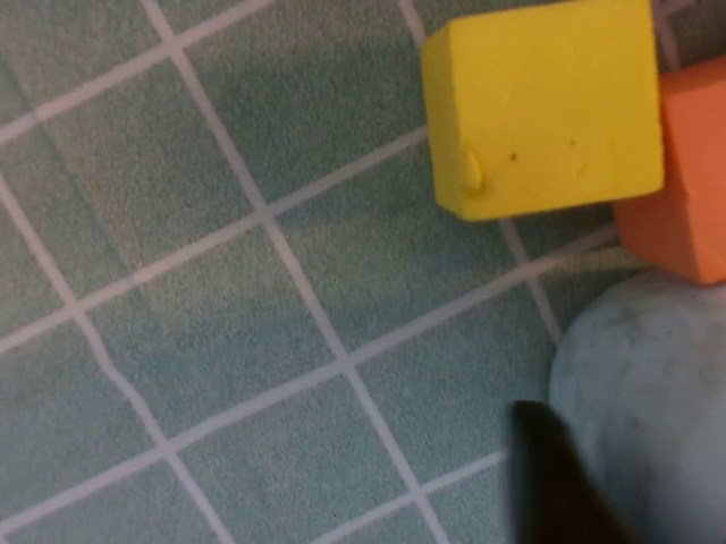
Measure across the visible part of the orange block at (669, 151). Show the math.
Actual size: about 3.6 cm
Edges: (669, 73), (669, 270)
Size in the image = 270 - 73 = 197 px
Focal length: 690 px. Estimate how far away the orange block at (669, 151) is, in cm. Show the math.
Distance from the camera = focal length * actual size / size in the image = 690 * 3.6 / 197 = 12.6 cm
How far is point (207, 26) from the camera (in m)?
0.145
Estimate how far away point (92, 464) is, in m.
0.162
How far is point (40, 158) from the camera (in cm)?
14.8
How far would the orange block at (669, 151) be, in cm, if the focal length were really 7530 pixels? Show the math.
Distance from the camera = focal length * actual size / size in the image = 7530 * 3.6 / 197 = 137.6 cm
